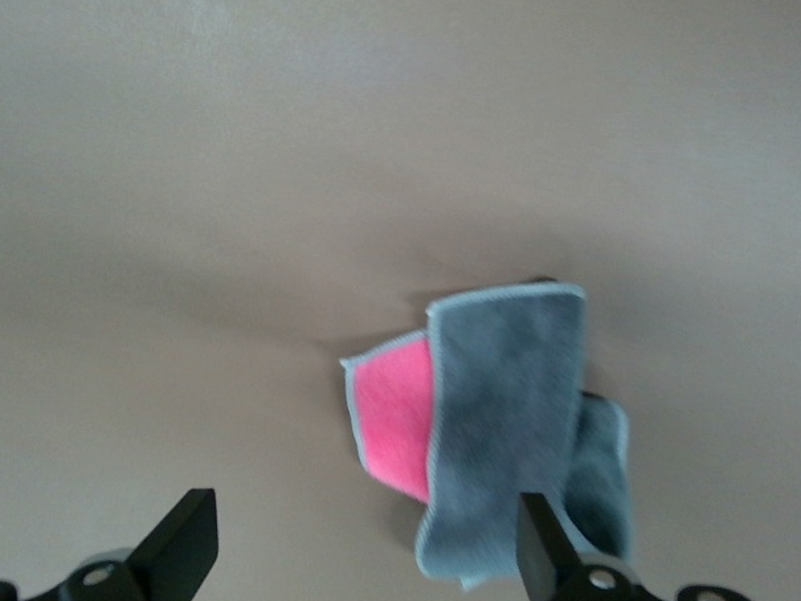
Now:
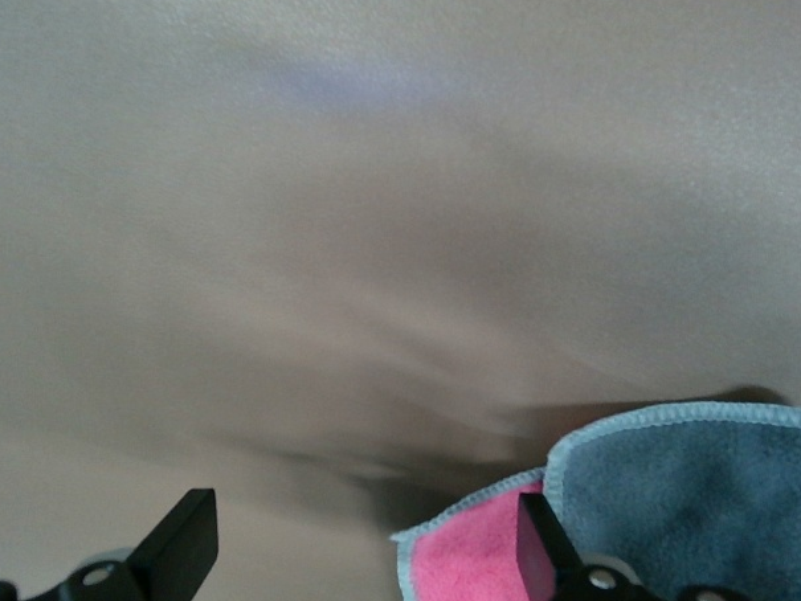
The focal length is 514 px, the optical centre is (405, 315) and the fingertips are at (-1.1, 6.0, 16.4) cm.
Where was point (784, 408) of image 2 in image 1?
[555, 284]
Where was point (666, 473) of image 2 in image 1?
[498, 327]
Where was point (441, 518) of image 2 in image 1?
[369, 353]
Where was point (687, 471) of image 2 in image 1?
[509, 326]
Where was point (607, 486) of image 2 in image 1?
[465, 337]
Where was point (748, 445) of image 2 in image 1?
[538, 306]
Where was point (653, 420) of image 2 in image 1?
[488, 296]
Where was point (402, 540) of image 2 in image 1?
[346, 365]
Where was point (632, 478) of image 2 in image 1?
[479, 332]
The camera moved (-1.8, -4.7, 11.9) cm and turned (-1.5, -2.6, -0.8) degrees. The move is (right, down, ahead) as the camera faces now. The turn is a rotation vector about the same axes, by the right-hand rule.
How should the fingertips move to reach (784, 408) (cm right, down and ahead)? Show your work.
In image 1: (555, 284)
Lens distortion: small
Without the rotation = (555, 284) rotated by (1.5, 2.6, 0.8) degrees = (582, 272)
Parallax in x = 582 - 784 = -202 px
Pixels from centre = 582 - 405 = 177 px
Depth = (focal length * move right - pixels from centre * move ahead) / parallax = (514 * (-1.8) - 177 * 11.9) / (-202) = (-925.2 - 2106.3) / (-202) = -3031.5 / (-202) = 15.0 cm
Right of the camera = (x - centre x) * depth / focal length = (784 - 405) * 15.0 / 514 = 11.1 cm
Down from the camera = (y - centre y) * depth / focal length = (408 - 315) * 15.0 / 514 = 2.7 cm
From the fingertips = (right, down, depth) - fingertips = (11.1, 2.7, 15.0) - (-1.1, 6.0, 16.4) = (12.2, -3.3, -1.4) cm
Between the fingers? no
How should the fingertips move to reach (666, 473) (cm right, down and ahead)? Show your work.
In image 1: (498, 327)
Lens distortion: small
Without the rotation = (498, 327) rotated by (1.5, 2.6, 0.8) degrees = (522, 315)
Parallax in y = 315 - 473 = -158 px
Pixels from centre = 315 - 315 = 0 px
Depth = (focal length * move down - pixels from centre * move ahead) / parallax = (514 * (-4.7) - 0 * 11.9) / (-158) = (-2415.8 - 0) / (-158) = -2415.8 / (-158) = 15.3 cm
Right of the camera = (x - centre x) * depth / focal length = (666 - 405) * 15.3 / 514 = 7.8 cm
Down from the camera = (y - centre y) * depth / focal length = (473 - 315) * 15.3 / 514 = 4.7 cm
From the fingertips = (right, down, depth) - fingertips = (7.8, 4.7, 15.3) - (-1.1, 6.0, 16.4) = (8.9, -1.3, -1.1) cm
Between the fingers? no
